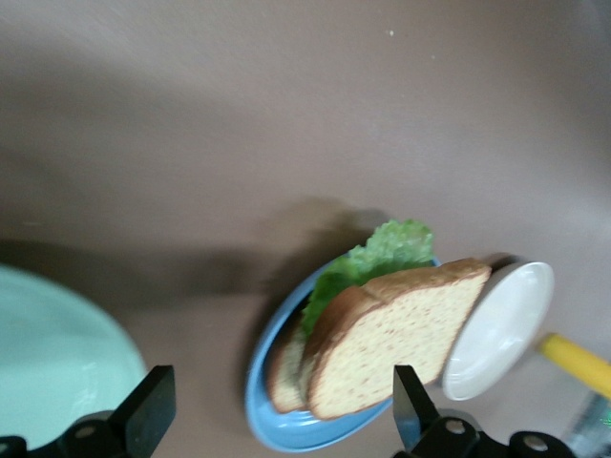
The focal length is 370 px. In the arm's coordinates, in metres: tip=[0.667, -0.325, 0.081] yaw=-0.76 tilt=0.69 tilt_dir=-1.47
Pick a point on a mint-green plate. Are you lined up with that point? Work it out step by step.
Mint-green plate: at (71, 364)
Spot straight below the gripper: (214, 274)
Error right in the picture ≈ -0.086 m
Error up in the picture ≈ -0.018 m
Picture right, in the arm's axes = (cos(yaw), sin(yaw)) = (cos(-0.76), sin(-0.76)) = (0.725, -0.689)
Picture up, in the arm's axes = (-sin(yaw), cos(yaw)) = (0.689, 0.725)
Move = error right × picture right + error up × picture up = -0.086 × (0.725, -0.689) + (-0.018) × (0.689, 0.725) = (-0.075, 0.046) m
Goal = tip + move = (0.667, -0.325) + (-0.075, 0.046) = (0.592, -0.279) m
Distance to move = √((-0.075)² + 0.046²) = 0.088 m
Lined up (within 0.02 m)? 0.088 ≥ 0.02, so no
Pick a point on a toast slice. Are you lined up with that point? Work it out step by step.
Toast slice: at (404, 319)
Spot straight below the gripper: (214, 274)
Error right in the picture ≈ 0.089 m
Error up in the picture ≈ -0.023 m
Picture right, in the arm's axes = (cos(yaw), sin(yaw)) = (cos(-0.76), sin(-0.76)) = (0.725, -0.689)
Picture up, in the arm's axes = (-sin(yaw), cos(yaw)) = (0.689, 0.725)
Move = error right × picture right + error up × picture up = 0.089 × (0.725, -0.689) + (-0.023) × (0.689, 0.725) = (0.049, -0.078) m
Goal = tip + move = (0.667, -0.325) + (0.049, -0.078) = (0.716, -0.403) m
Distance to move = √(0.049² + (-0.078)²) = 0.092 m
Lined up (within 0.02 m)? 0.092 ≥ 0.02, so no
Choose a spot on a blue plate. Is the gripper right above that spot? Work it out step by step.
Blue plate: at (296, 431)
Spot straight below the gripper: (214, 274)
Error right in the picture ≈ 0.040 m
Error up in the picture ≈ -0.174 m
Picture right, in the arm's axes = (cos(yaw), sin(yaw)) = (cos(-0.76), sin(-0.76)) = (0.725, -0.689)
Picture up, in the arm's axes = (-sin(yaw), cos(yaw)) = (0.689, 0.725)
Move = error right × picture right + error up × picture up = 0.040 × (0.725, -0.689) + (-0.174) × (0.689, 0.725) = (-0.091, -0.154) m
Goal = tip + move = (0.667, -0.325) + (-0.091, -0.154) = (0.576, -0.479) m
Distance to move = √((-0.091)² + (-0.154)²) = 0.179 m
Lined up (within 0.02 m)? 0.179 ≥ 0.02, so no
